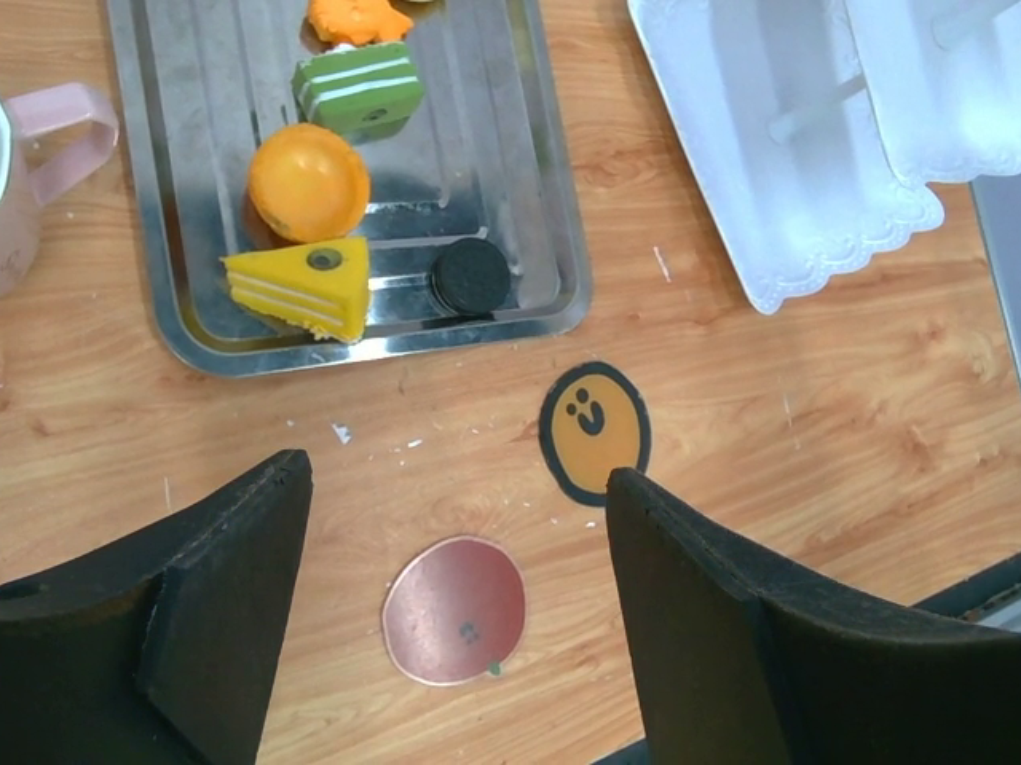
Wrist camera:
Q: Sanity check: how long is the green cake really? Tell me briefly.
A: 2.7 inches or so.
